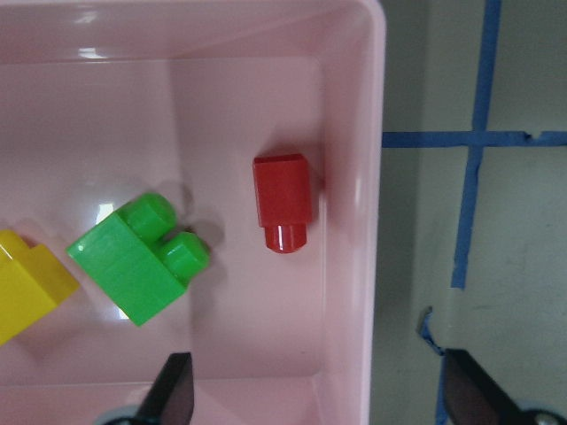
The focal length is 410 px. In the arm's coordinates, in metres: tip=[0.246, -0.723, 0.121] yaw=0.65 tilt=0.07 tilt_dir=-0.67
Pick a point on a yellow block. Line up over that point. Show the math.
Yellow block: at (36, 282)
Where the gripper would land: (300, 266)
Offset right in the picture ≈ -0.158 m
Offset up in the picture ≈ 0.005 m (measured in the arm's xy plane; from this camera angle, the point appears below the landing spot)
Picture right, in the arm's axes = (cos(yaw), sin(yaw)) = (cos(0.65), sin(0.65)) = (0.796, 0.605)
Picture up, in the arm's axes = (-sin(yaw), cos(yaw)) = (-0.605, 0.796)
Move = offset right × picture right + offset up × picture up = -0.158 × (0.796, 0.605) + 0.005 × (-0.605, 0.796) = (-0.129, -0.092) m
Target = tip + move = (0.246, -0.723) + (-0.129, -0.092) = (0.117, -0.815) m
Distance to move = √((-0.129)² + (-0.092)²) = 0.158 m
Lined up to begin with (within 0.02 m)? 0.158 ≥ 0.02, so no
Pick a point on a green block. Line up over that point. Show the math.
Green block: at (143, 270)
Where the gripper would land: (300, 266)
Offset right in the picture ≈ -0.094 m
Offset up in the picture ≈ 0.011 m
Picture right, in the arm's axes = (cos(yaw), sin(yaw)) = (cos(0.65), sin(0.65)) = (0.796, 0.605)
Picture up, in the arm's axes = (-sin(yaw), cos(yaw)) = (-0.605, 0.796)
Move = offset right × picture right + offset up × picture up = -0.094 × (0.796, 0.605) + 0.011 × (-0.605, 0.796) = (-0.081, -0.048) m
Target = tip + move = (0.246, -0.723) + (-0.081, -0.048) = (0.165, -0.771) m
Distance to move = √((-0.081)² + (-0.048)²) = 0.094 m
Lined up to begin with (within 0.02 m)? 0.094 ≥ 0.02, so no
